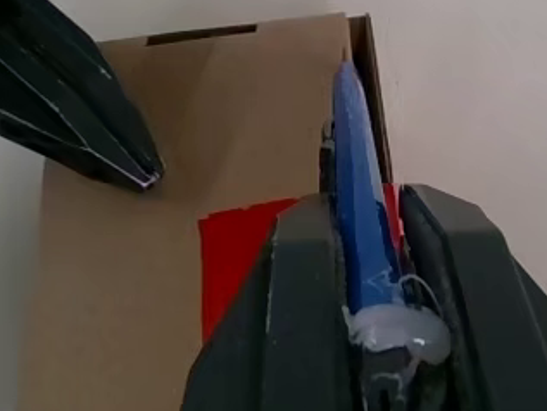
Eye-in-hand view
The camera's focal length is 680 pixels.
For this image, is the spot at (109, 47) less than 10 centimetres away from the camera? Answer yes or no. no
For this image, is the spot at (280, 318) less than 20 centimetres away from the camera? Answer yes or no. yes
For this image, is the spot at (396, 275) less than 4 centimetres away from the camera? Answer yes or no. no
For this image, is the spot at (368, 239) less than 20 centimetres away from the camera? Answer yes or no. yes
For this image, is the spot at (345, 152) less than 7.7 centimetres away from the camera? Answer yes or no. no
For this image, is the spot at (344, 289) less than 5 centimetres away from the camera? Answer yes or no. no
